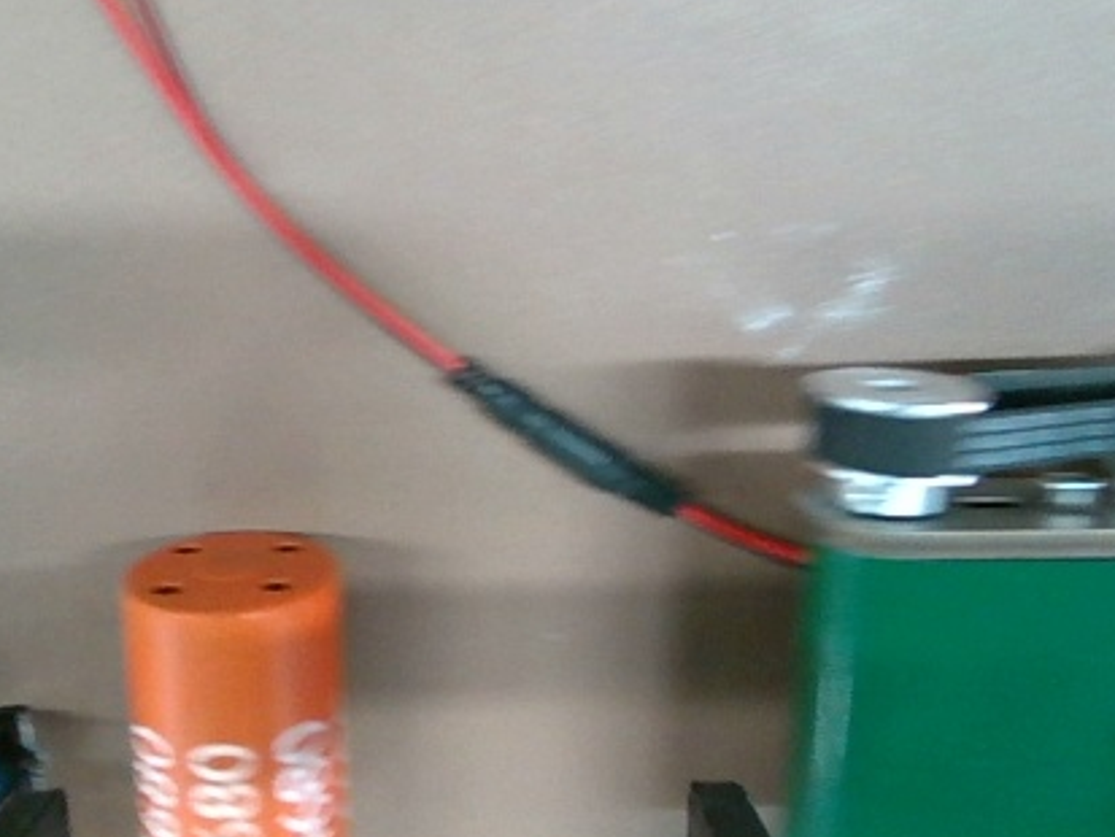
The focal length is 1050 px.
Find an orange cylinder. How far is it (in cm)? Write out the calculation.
Pixel: (233, 741)
Edge pixels: (133, 743), (341, 738)
Apparent size = sqrt((341 - 133)^2 + (743 - 738)^2) = 208 px
True size: about 4.3 cm
Distance from the camera = focal length * true size / apparent size = 1050 * 4.3 / 208 = 21.7 cm
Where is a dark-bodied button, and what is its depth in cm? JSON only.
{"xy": [1073, 490], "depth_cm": 18.4}
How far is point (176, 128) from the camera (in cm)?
21.8
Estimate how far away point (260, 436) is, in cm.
23.8
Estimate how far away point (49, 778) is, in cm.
26.0
